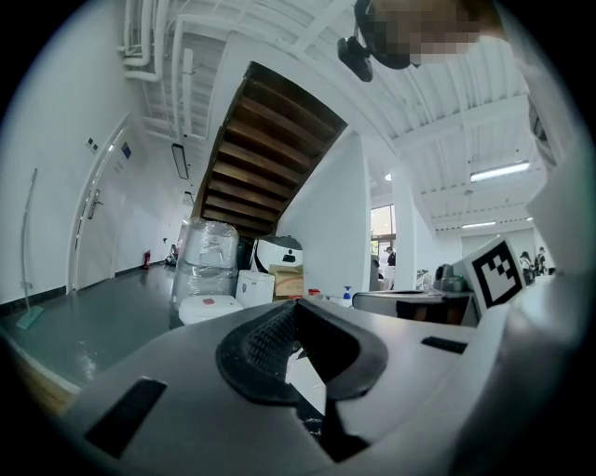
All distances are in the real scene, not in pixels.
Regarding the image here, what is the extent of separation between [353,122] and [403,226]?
137.7cm

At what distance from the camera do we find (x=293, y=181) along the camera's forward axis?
1869 millimetres

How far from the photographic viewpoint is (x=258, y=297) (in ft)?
3.078

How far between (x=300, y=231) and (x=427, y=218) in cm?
431.4

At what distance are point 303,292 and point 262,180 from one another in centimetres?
149.6

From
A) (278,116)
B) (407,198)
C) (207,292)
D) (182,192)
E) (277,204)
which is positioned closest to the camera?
(207,292)

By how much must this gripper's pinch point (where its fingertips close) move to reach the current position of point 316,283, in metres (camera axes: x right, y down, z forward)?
(0.190, 0.474, 1.353)

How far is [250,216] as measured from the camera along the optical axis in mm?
2167

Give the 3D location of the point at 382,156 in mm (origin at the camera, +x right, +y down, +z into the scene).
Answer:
(1146, -1064, 1591)

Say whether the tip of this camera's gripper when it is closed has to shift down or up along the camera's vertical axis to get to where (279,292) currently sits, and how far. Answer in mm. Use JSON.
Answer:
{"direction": "down", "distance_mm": 421}

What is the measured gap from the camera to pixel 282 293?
1.105 meters

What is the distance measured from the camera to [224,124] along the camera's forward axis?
1113 mm

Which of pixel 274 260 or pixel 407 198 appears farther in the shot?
pixel 407 198

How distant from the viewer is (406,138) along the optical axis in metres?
1.340

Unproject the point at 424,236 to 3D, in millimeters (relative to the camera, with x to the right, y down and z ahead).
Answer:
(5412, 85, 4810)

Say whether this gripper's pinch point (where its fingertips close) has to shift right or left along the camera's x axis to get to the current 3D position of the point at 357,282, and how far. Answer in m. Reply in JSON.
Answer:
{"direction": "right", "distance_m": 0.488}

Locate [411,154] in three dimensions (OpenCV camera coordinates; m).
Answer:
(1.756, -1.244, 1.644)

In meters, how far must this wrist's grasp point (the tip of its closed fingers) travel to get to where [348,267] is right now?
1.192

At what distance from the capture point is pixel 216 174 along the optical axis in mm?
1559

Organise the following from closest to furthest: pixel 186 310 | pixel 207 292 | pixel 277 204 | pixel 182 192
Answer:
pixel 186 310 → pixel 207 292 → pixel 277 204 → pixel 182 192

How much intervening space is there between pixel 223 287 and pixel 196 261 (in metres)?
0.340

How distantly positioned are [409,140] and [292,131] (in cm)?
149.0

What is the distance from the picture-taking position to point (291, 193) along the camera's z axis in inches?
80.89

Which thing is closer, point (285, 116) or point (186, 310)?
point (186, 310)

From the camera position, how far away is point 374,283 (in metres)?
1.578

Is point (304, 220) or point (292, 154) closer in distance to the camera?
point (292, 154)

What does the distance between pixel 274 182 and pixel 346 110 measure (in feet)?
4.191
